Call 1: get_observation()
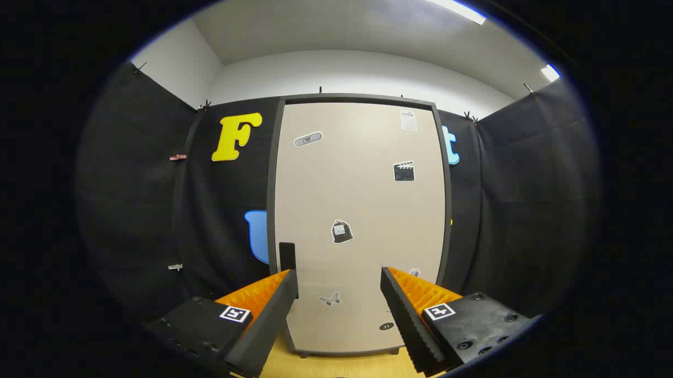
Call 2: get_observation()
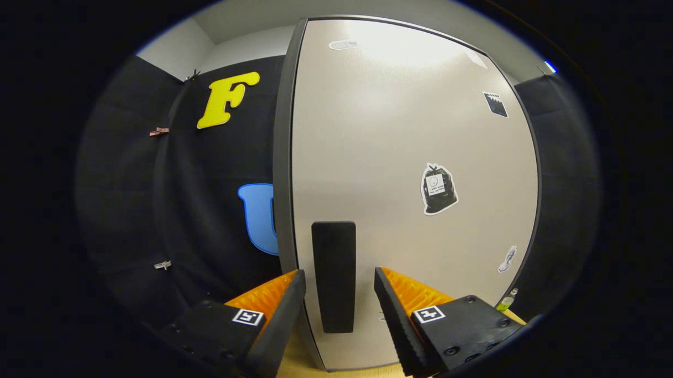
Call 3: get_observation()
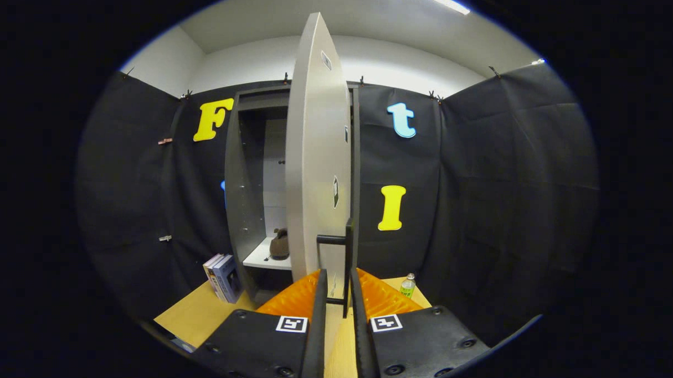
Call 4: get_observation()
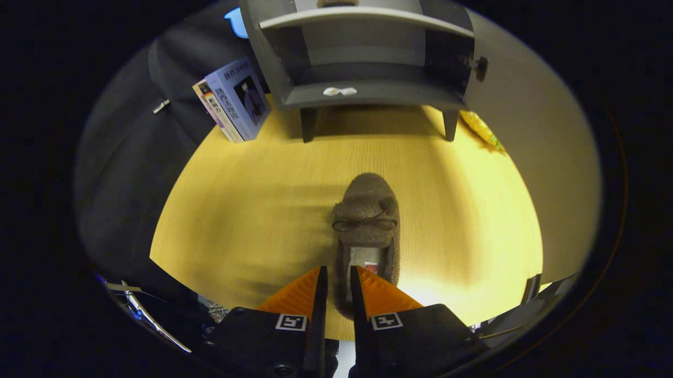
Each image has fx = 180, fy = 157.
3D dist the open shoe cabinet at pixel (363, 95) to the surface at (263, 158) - 11 in
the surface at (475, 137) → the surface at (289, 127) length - 20 in
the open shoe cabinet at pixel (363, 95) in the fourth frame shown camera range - 11 in
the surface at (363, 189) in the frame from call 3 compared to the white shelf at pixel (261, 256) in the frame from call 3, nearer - the white shelf at pixel (261, 256) in the frame from call 3
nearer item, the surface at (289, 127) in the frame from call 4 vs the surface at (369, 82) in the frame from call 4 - the surface at (369, 82) in the frame from call 4
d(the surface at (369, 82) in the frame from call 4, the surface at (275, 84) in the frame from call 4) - 7 in
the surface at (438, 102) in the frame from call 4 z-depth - 10 in
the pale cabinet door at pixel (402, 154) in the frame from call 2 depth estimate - 6 in
